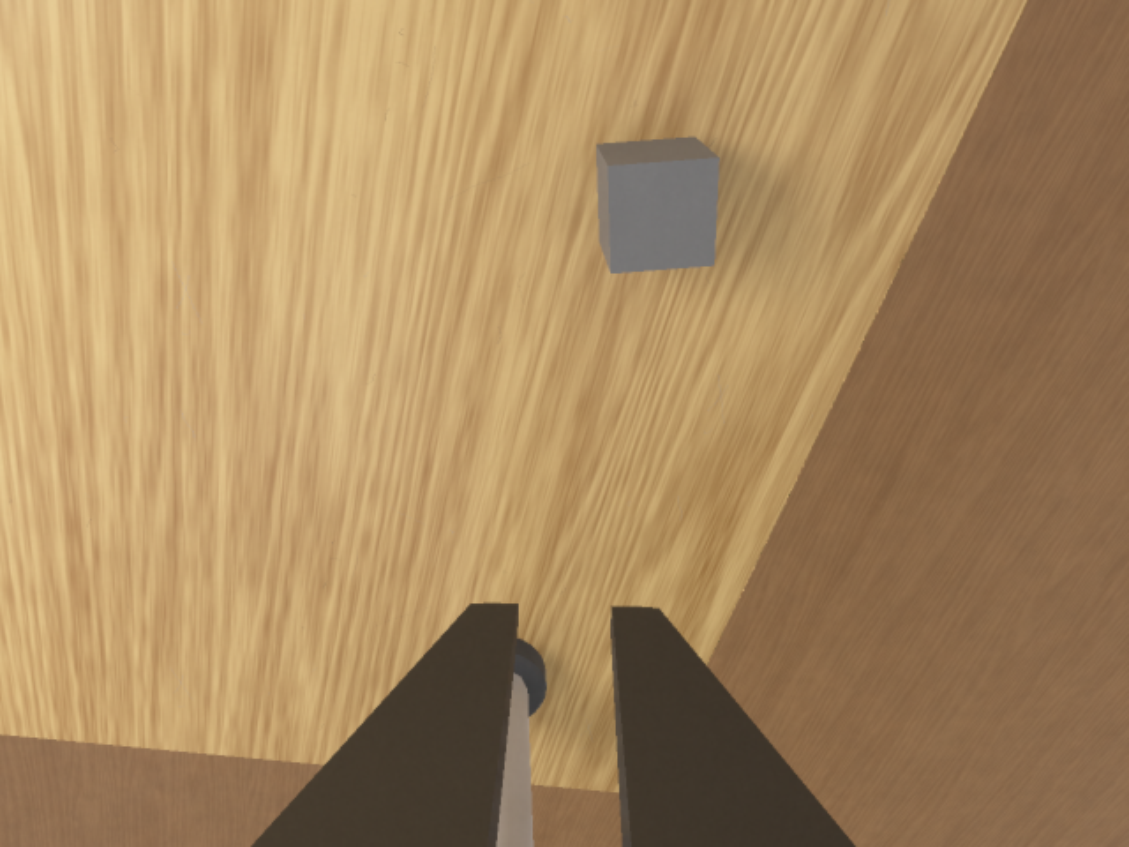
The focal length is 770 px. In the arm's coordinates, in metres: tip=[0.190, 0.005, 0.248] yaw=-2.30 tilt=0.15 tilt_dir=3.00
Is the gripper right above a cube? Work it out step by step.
Cube: at (657, 203)
Going straight down, the gripper lands at: (518, 142)
Error right in the picture ≈ 0.065 m
Error up in the picture ≈ -0.019 m
Picture right, in the arm's axes = (cos(yaw), sin(yaw)) = (cos(-2.30), sin(-2.30)) = (-0.666, -0.746)
Picture up, in the arm's axes = (-sin(yaw), cos(yaw)) = (0.746, -0.666)
Move = error right × picture right + error up × picture up = 0.065 × (-0.666, -0.746) + (-0.019) × (0.746, -0.666) = (-0.057, -0.036) m
New position = tip + move = (0.190, 0.005) + (-0.057, -0.036) = (0.133, -0.031) m
Distance to move = √((-0.057)² + (-0.036)²) = 0.067 m
Lined up (within 0.02 m)? 0.067 ≥ 0.02, so no
